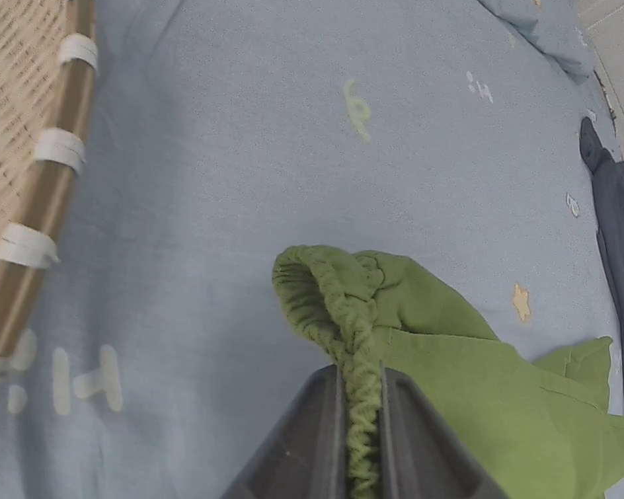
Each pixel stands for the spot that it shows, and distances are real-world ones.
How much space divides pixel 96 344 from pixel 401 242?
0.182 meters

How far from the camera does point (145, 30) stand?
6.50 inches

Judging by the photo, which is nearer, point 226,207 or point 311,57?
point 226,207

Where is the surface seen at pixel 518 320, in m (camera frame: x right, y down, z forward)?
(0.183, 0.070, 0.275)

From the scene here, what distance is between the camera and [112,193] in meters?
0.148

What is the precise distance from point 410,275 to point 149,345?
11.4cm

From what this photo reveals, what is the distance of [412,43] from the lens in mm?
287

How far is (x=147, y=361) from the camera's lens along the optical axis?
5.64 inches

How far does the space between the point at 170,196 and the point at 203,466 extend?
0.413 feet

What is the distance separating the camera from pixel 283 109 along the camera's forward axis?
20.1 cm

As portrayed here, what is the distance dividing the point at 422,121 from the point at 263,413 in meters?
0.243

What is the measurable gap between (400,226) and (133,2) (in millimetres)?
223

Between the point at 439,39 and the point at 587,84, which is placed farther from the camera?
the point at 587,84

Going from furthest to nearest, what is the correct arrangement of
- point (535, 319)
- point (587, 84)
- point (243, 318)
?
1. point (587, 84)
2. point (535, 319)
3. point (243, 318)

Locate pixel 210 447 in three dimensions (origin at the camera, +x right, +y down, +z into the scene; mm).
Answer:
(-48, 91, 148)

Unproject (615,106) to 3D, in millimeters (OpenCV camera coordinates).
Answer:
(906, -403, 720)

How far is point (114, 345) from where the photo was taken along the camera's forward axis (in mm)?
138

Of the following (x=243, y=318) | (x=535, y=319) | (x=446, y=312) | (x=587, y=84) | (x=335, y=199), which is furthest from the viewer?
(x=587, y=84)

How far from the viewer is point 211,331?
159 mm

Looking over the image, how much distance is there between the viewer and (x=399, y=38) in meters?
0.278

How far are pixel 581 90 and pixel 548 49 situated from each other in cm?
19.6

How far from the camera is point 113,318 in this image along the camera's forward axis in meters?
0.140

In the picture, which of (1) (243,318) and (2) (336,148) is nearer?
(1) (243,318)
